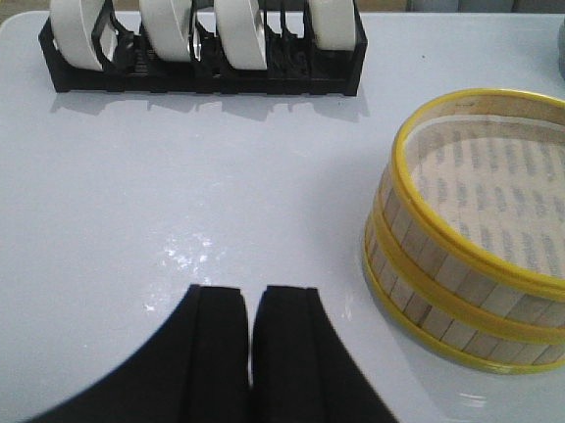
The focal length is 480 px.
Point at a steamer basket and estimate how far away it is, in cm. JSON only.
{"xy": [463, 294], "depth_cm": 35.0}
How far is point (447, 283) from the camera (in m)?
0.353
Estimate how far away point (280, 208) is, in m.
0.516
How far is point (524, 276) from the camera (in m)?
0.307
